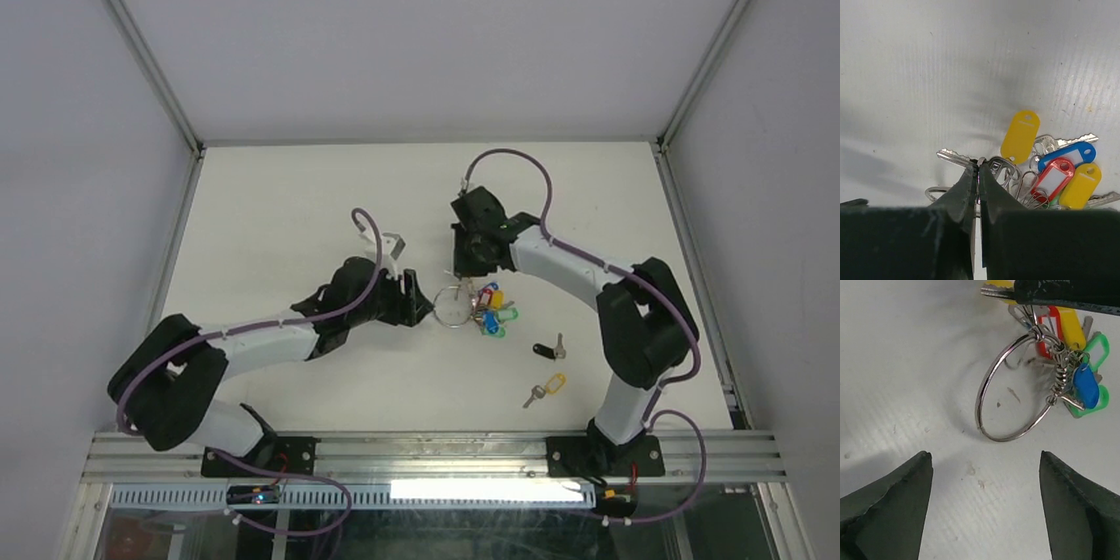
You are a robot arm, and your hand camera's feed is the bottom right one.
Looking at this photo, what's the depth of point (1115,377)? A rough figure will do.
Point (1115,377) has a depth from the camera of 289 mm.
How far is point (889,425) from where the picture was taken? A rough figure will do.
The camera sees point (889,425) at a depth of 195 mm.
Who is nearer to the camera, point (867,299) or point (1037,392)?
Of point (867,299) and point (1037,392), the lower depth value goes to point (867,299).
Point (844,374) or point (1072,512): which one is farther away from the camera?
Comparing point (1072,512) and point (844,374), the more distant object is point (844,374).
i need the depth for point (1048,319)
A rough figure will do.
Point (1048,319) appears at a camera distance of 257 mm.
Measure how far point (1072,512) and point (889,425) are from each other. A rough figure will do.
Point (889,425) lies at a distance from point (1072,512) of about 139 mm.
